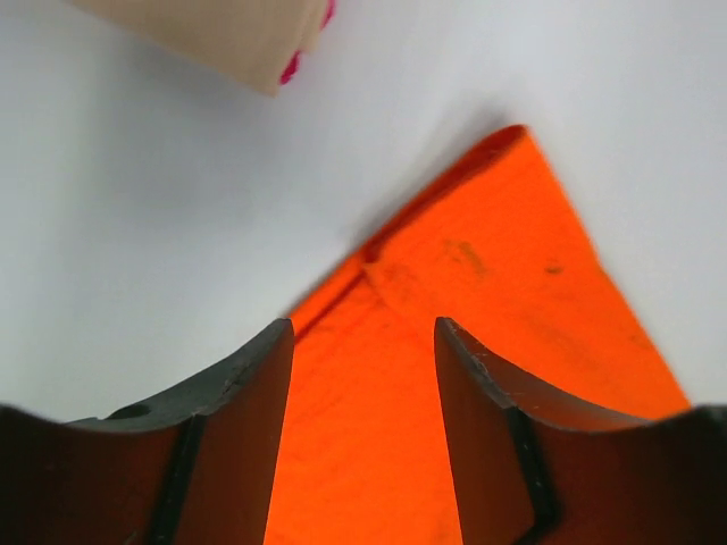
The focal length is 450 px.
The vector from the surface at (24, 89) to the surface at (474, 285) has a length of 7.6 in.
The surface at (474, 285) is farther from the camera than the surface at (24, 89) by 2.5 in.
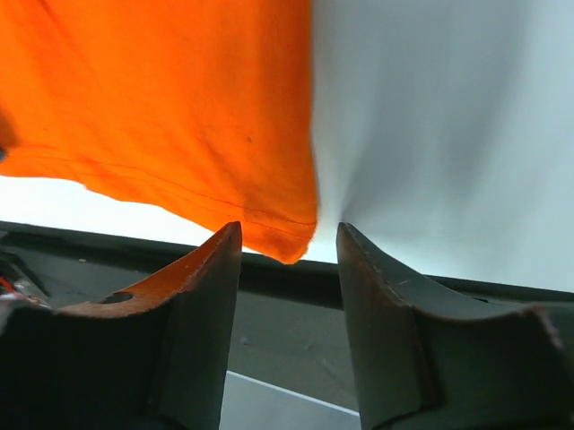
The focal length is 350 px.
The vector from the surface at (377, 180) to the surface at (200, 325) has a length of 3.7 in.
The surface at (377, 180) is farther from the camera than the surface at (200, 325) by 2.2 in.
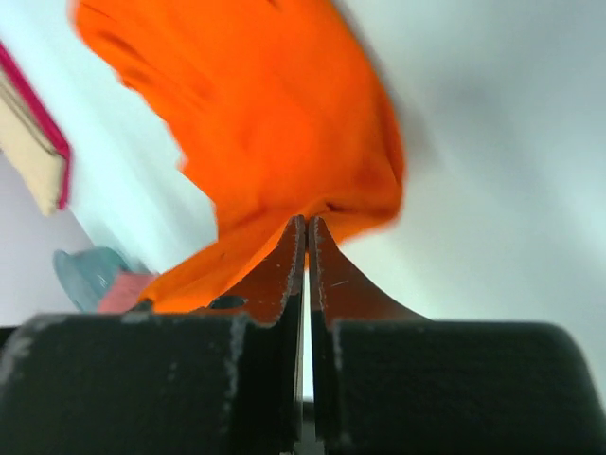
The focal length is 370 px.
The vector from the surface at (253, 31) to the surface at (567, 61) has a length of 6.5 in.
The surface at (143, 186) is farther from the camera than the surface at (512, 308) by 9.5 in.
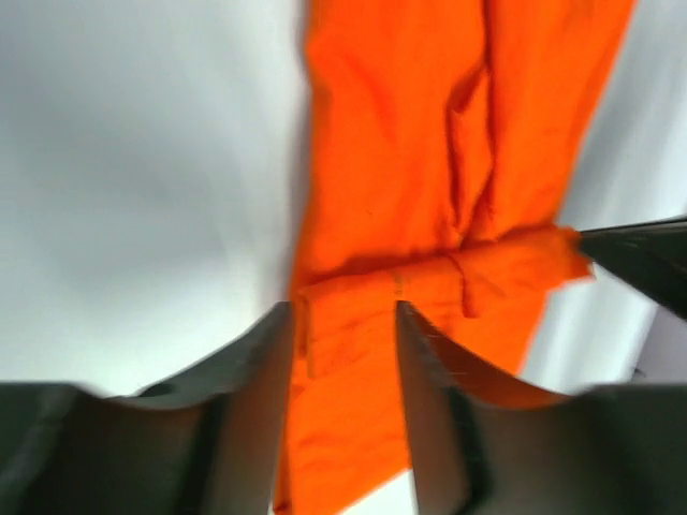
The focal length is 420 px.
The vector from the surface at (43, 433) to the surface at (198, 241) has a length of 5.2 in.
